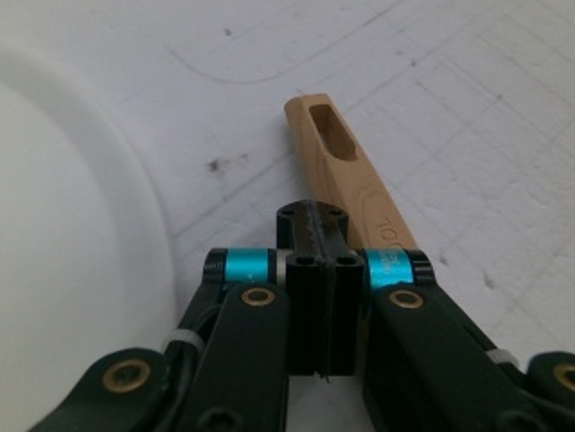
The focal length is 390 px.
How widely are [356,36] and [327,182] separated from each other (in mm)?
84

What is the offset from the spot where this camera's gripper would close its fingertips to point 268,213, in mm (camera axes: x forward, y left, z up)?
(3, 11, 8)

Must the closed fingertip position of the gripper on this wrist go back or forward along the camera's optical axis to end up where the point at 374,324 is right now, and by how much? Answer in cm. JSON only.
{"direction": "back", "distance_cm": 4.4}

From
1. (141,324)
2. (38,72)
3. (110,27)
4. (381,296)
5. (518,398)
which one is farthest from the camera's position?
(110,27)

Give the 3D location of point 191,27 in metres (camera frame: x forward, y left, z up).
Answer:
(0.144, 0.036, 0.070)

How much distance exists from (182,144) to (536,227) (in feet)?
0.377

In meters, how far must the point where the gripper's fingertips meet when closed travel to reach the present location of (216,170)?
0.035

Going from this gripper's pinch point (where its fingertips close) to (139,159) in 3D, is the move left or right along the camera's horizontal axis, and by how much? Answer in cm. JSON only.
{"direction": "left", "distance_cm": 5.1}

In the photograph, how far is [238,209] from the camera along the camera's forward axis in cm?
11.6

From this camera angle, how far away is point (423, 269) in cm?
7.9

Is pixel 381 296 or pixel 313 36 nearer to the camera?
pixel 381 296

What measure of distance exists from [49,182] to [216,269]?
0.192 feet

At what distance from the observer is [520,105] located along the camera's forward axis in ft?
0.477

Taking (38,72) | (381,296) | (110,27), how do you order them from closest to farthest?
1. (381,296)
2. (38,72)
3. (110,27)

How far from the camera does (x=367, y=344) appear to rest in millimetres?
74

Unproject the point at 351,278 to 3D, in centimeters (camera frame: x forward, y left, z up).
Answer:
(7.5, -1.2, -1.2)

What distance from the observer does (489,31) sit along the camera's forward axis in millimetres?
160

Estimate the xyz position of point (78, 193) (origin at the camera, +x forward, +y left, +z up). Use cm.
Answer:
(10.2, 5.6, 0.6)

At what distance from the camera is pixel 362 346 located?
0.079 meters

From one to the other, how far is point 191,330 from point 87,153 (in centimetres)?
6.8

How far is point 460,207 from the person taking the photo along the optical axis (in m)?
0.125

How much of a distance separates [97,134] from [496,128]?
0.132m

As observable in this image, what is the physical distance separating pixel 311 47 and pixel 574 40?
0.109m

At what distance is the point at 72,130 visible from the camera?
0.110m

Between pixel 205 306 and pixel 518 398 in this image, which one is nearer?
pixel 518 398

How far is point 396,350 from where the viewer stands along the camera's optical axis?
6.1 cm

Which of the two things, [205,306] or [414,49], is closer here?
[205,306]
